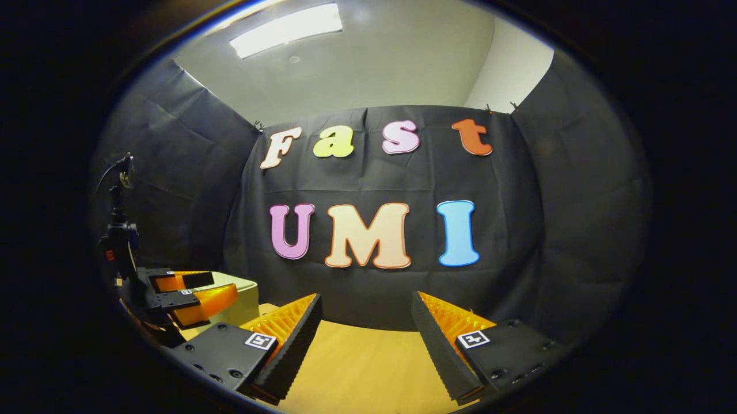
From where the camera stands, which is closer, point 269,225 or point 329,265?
point 329,265

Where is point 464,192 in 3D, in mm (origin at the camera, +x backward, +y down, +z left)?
(-700, -91, -404)

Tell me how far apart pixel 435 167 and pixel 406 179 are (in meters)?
0.145

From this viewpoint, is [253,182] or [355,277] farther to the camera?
[253,182]

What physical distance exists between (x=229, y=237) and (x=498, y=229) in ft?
4.747

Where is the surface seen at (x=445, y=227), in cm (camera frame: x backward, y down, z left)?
(-68.4, 7.4, -30.3)

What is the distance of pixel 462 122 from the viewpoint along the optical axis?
80.7 cm

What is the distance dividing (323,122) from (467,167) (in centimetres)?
88.2

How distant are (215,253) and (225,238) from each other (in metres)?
0.143

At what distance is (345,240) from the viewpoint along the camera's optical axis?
2.535 feet

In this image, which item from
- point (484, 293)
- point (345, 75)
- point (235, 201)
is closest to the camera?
point (484, 293)

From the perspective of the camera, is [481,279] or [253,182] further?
[253,182]

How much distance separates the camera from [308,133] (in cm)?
100.0

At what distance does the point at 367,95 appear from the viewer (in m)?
1.902

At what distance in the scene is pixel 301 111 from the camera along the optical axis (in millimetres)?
2083

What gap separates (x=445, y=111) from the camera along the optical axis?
0.851 meters

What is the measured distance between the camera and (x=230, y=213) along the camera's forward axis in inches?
36.30

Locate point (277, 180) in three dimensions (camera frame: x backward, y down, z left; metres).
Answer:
(-0.943, -0.205, 0.530)

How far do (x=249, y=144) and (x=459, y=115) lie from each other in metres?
1.375

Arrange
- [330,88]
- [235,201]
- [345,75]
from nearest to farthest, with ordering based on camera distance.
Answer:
[235,201] < [345,75] < [330,88]

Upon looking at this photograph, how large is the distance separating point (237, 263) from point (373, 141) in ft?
3.747

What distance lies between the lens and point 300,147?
3.186ft

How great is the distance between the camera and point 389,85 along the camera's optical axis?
1.712 metres
